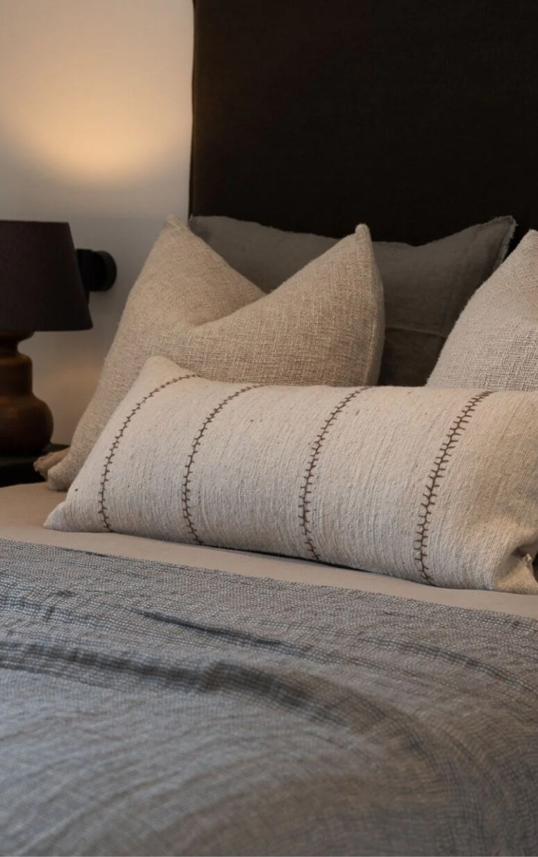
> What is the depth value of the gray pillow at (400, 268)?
about 3.0 m
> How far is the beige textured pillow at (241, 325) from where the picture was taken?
about 2.8 m
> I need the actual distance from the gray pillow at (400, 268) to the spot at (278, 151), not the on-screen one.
about 0.5 m
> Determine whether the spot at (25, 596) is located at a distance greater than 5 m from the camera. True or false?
false
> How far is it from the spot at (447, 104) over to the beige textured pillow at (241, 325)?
about 0.7 m
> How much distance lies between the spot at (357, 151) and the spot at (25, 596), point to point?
about 1.5 m
